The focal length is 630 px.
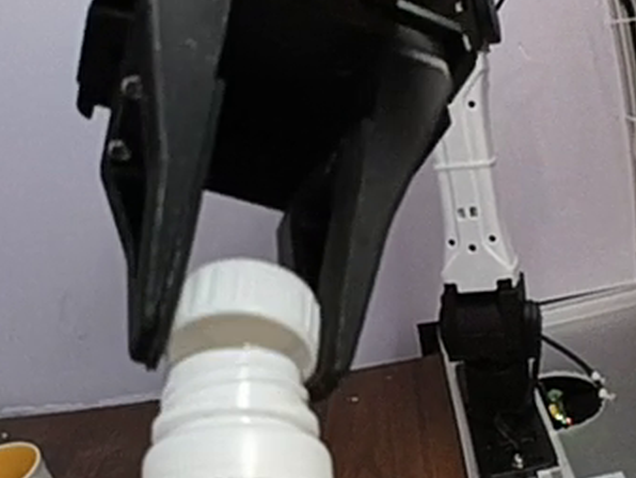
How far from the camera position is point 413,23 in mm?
161

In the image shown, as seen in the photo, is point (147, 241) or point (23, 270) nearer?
point (147, 241)

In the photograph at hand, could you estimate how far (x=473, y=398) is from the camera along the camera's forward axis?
571 millimetres

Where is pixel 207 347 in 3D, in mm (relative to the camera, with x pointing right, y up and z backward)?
(-19, -18, -105)

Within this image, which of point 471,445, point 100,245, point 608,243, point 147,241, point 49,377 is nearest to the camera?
point 147,241

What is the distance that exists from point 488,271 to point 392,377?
24.9cm

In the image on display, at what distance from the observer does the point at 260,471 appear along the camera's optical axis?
88 millimetres

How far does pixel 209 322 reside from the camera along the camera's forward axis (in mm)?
104

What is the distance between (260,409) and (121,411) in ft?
2.446

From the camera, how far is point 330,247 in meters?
0.129

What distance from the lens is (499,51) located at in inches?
27.11

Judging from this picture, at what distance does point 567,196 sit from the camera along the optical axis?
0.733m

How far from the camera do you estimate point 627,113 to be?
2.260 ft

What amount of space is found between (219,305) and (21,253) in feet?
2.666

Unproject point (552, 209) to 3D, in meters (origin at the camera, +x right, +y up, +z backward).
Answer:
(0.286, 0.036, -0.739)

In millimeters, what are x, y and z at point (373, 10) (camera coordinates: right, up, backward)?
(15, 58, -155)

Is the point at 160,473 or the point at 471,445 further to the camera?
the point at 471,445

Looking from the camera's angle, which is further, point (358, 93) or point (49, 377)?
point (49, 377)

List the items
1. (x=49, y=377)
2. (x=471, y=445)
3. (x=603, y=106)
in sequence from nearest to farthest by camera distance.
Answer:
(x=471, y=445)
(x=603, y=106)
(x=49, y=377)

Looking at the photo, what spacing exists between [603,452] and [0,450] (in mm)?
531

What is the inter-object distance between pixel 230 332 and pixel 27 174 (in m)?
0.776

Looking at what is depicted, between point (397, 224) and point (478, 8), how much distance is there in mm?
332

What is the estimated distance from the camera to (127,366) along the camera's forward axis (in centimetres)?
85.2
